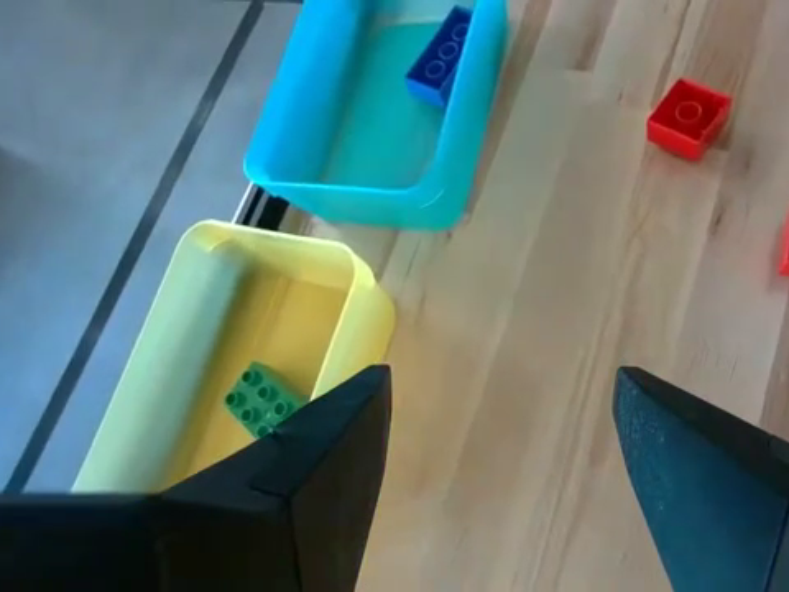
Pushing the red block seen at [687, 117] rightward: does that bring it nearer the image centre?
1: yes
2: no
2
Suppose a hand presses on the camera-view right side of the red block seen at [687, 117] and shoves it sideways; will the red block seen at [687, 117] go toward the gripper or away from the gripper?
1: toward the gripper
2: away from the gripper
1
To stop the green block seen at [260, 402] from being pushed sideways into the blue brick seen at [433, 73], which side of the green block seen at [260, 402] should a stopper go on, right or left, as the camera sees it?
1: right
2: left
1
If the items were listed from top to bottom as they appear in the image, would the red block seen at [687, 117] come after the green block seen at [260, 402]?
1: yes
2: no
2
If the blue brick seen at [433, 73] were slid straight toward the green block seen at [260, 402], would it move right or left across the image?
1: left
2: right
1
